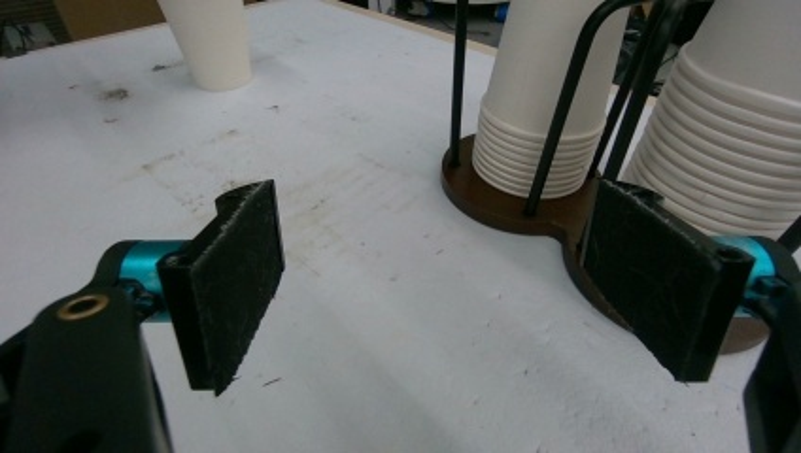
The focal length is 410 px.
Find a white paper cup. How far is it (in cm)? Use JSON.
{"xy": [206, 21], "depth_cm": 34.9}
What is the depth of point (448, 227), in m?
0.251
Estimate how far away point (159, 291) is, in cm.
7.7
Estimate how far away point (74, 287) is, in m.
0.215
